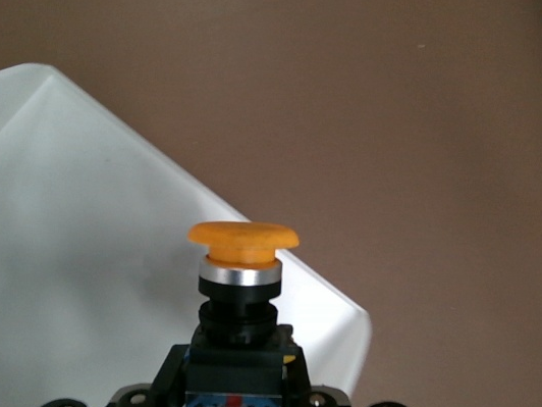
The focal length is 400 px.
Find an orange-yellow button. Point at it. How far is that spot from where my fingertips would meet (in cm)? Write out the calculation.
Where the fingertips would meet: at (239, 369), depth ~ 16.4 cm
Orange-yellow button: at (248, 244), depth ~ 13.4 cm
Forward = object depth - fingertip depth = 13.4 - 16.4 = -3.0 cm
Right of the fingertips ~ 0.5 cm
Down from the fingertips ~ -5.4 cm
Straight-line distance = sqrt(forward**2 + right**2 + down**2) = sqrt((-3.0)**2 + 0.5**2 + (-5.4)**2) = 6.2 cm
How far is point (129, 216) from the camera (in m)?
0.246
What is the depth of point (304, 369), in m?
0.138
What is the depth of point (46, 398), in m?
0.234
